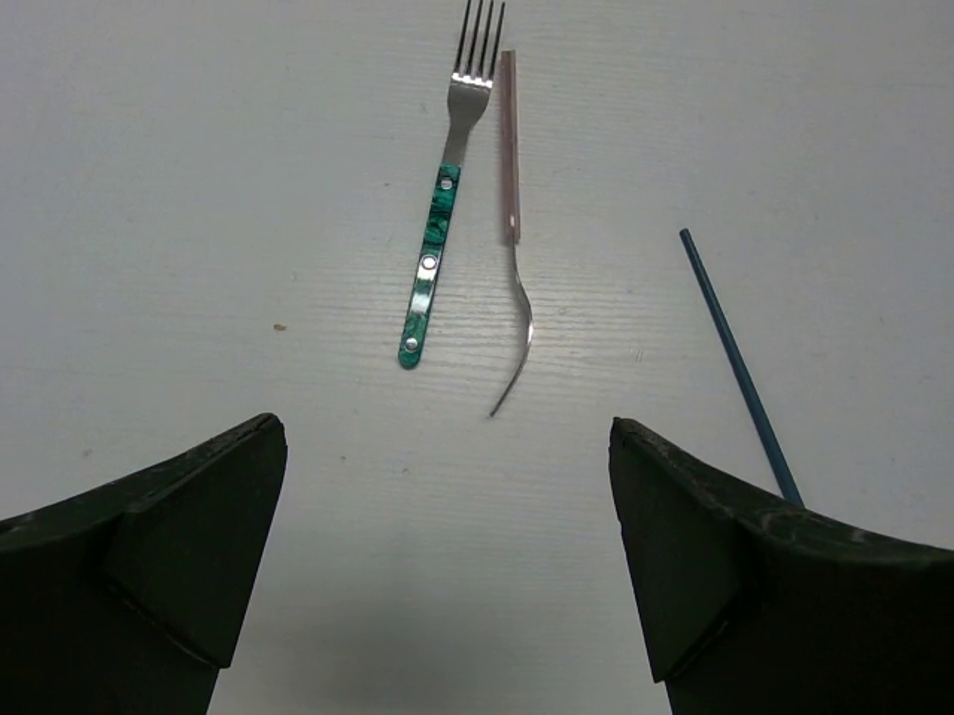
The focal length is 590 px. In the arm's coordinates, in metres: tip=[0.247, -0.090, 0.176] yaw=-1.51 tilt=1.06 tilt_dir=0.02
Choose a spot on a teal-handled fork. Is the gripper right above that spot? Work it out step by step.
Teal-handled fork: at (471, 78)
Where the gripper would land: (434, 449)
Error right in the picture ≈ 0.018 m
Error up in the picture ≈ 0.216 m
Picture right, in the arm's axes = (cos(yaw), sin(yaw)) = (cos(-1.51), sin(-1.51)) = (0.061, -0.998)
Picture up, in the arm's axes = (-sin(yaw), cos(yaw)) = (0.998, 0.061)
Move = error right × picture right + error up × picture up = 0.018 × (0.061, -0.998) + 0.216 × (0.998, 0.061) = (0.217, -0.005) m
Goal = tip + move = (0.247, -0.090) + (0.217, -0.005) = (0.464, -0.095) m
Length of the move = √(0.217² + (-0.005)²) = 0.217 m
Lined up (within 0.02 m)? 0.217 ≥ 0.02, so no
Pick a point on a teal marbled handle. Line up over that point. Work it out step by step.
Teal marbled handle: at (449, 178)
Where the gripper would land: (434, 449)
Error right in the picture ≈ 0.005 m
Error up in the picture ≈ 0.149 m
Picture right, in the arm's axes = (cos(yaw), sin(yaw)) = (cos(-1.51), sin(-1.51)) = (0.061, -0.998)
Picture up, in the arm's axes = (-sin(yaw), cos(yaw)) = (0.998, 0.061)
Move = error right × picture right + error up × picture up = 0.005 × (0.061, -0.998) + 0.149 × (0.998, 0.061) = (0.149, 0.004) m
Goal = tip + move = (0.247, -0.090) + (0.149, 0.004) = (0.396, -0.086) m
Length of the move = √(0.149² + 0.004²) = 0.149 m
Lined up before the move (within 0.02 m)? 0.149 ≥ 0.02, so no
